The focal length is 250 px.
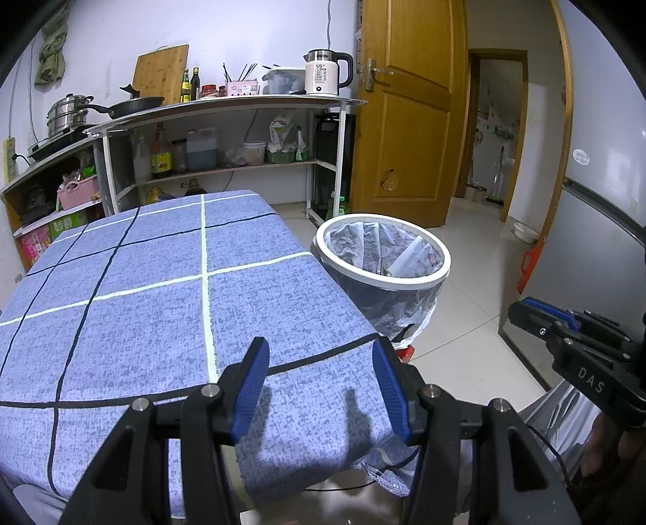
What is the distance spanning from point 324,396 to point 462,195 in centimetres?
305.1

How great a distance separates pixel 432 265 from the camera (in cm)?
43.5

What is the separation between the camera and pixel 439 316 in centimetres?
85.1

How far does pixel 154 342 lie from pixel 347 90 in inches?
62.75

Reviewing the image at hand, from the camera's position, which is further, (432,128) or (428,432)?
(432,128)

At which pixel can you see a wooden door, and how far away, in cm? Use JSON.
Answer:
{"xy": [408, 117], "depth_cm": 106.3}

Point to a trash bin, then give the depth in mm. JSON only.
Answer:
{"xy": [384, 259], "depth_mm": 538}

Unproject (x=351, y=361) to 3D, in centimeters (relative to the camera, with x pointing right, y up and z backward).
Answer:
(2.5, -6.8, -18.9)

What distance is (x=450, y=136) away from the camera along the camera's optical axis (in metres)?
1.219

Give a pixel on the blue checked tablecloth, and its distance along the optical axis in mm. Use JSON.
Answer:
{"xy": [162, 307], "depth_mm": 221}

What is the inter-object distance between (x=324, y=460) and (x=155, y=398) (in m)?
0.128

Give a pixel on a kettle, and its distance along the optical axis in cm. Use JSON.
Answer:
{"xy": [325, 73], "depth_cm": 75.0}

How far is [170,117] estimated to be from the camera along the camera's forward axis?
30.70 inches

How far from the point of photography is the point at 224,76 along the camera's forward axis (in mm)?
912

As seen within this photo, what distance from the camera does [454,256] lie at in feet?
4.130

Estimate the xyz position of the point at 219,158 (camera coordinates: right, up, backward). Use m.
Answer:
(-0.507, 0.602, -1.091)

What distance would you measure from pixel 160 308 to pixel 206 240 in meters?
0.160

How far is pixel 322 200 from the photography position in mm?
1358

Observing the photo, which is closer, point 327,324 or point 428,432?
point 428,432

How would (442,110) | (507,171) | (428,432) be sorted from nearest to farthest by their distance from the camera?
(428,432) → (442,110) → (507,171)

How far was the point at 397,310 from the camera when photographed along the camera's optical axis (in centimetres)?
36.3
